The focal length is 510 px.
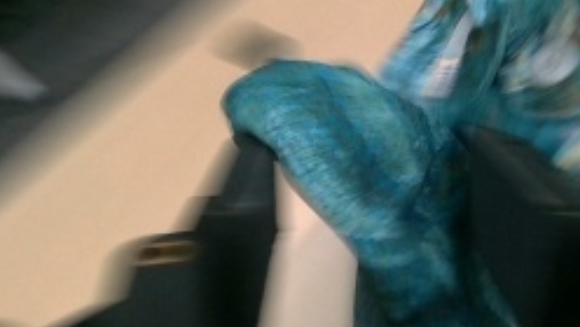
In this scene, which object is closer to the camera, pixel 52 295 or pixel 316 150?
pixel 316 150

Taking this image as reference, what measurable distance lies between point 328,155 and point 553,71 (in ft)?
0.267

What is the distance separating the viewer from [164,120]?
41.1 centimetres

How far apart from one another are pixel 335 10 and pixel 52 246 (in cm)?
28.5

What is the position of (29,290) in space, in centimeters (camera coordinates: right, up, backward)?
(-17.3, -8.4, -35.7)

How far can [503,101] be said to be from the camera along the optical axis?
13.8cm

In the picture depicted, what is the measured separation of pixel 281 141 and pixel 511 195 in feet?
0.136

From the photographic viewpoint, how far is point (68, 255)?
0.364 meters

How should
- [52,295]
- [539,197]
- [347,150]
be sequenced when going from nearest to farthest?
[539,197] → [347,150] → [52,295]

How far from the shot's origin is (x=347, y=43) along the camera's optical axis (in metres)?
0.405

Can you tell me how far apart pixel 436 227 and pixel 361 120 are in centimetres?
2.8

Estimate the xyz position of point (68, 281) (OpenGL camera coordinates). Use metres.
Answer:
(-0.145, -0.078, -0.353)

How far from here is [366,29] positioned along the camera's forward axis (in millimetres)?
408

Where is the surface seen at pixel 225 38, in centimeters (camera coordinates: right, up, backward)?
(-5.6, 11.0, -44.7)

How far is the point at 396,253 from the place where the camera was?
0.331ft

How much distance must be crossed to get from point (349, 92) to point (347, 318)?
0.206 metres

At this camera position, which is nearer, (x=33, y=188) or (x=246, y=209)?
(x=246, y=209)

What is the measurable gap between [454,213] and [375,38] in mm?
314

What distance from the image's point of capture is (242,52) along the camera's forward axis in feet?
1.412

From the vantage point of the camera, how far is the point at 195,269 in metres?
0.068

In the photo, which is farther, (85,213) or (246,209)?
(85,213)

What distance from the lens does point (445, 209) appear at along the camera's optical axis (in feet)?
0.357

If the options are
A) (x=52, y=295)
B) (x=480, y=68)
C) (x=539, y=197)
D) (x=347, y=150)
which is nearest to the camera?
(x=539, y=197)
